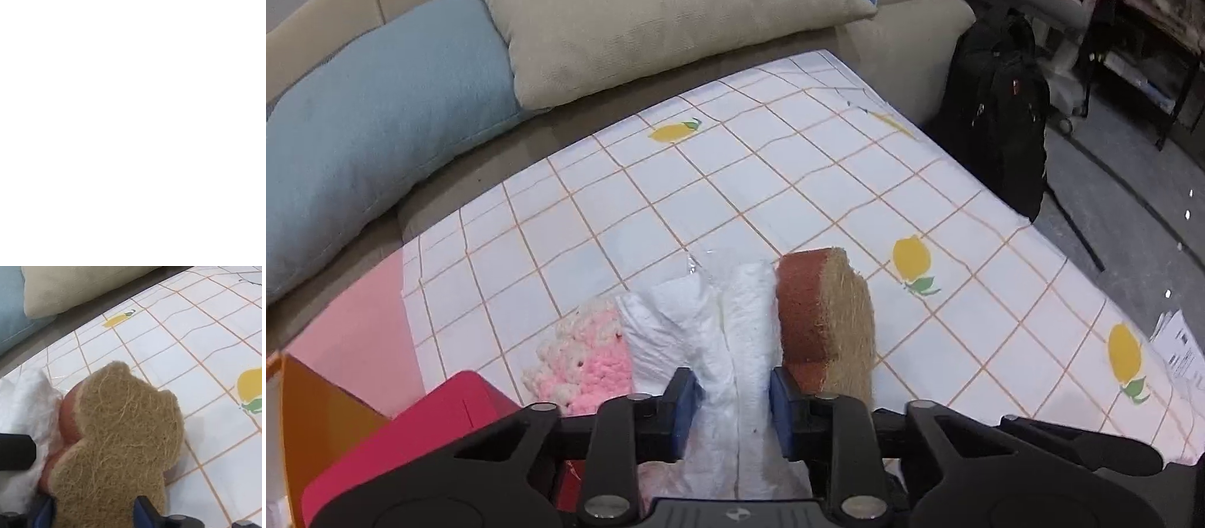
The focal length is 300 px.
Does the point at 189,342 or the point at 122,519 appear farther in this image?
the point at 189,342

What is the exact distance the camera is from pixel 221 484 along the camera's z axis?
18.3 cm

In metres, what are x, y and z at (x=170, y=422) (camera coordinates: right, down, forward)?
(0.021, 0.013, 0.162)

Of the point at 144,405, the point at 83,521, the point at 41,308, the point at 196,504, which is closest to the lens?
the point at 83,521

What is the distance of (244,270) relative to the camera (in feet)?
1.28

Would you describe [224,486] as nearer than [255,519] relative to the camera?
No

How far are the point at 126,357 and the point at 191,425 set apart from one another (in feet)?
0.43

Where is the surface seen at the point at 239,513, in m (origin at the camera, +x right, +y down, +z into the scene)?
(0.066, 0.066, 0.163)

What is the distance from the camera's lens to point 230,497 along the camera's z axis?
0.569ft

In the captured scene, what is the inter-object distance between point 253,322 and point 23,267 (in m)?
0.45

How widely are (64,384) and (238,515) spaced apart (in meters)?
0.25

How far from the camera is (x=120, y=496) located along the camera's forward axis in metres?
0.14

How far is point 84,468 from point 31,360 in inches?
13.72

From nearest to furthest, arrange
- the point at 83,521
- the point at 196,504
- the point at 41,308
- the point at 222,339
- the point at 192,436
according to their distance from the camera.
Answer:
the point at 83,521
the point at 196,504
the point at 192,436
the point at 222,339
the point at 41,308

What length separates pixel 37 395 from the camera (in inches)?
5.84

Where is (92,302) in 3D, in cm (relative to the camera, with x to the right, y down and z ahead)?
(-6.1, -15.7, 48.5)

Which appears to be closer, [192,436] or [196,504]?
[196,504]

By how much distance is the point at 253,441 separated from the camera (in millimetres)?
193

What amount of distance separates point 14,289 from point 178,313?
321mm

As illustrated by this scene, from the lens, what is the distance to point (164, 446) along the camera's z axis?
156 millimetres

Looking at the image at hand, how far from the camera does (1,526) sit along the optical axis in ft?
0.27

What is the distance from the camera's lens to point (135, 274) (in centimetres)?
46.1
